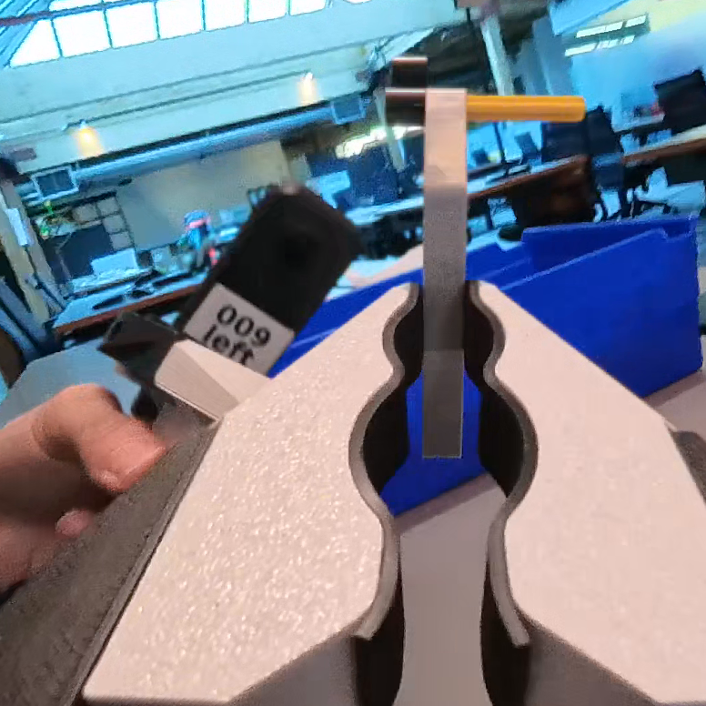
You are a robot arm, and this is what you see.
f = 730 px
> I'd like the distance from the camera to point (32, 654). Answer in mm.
71 millimetres
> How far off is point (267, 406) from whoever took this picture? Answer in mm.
100 millimetres
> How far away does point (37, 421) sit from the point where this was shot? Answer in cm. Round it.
26 centimetres
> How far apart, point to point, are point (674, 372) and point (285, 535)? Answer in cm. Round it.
44 centimetres
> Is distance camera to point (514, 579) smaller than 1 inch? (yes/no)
No
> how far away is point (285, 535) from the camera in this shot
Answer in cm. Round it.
8 centimetres
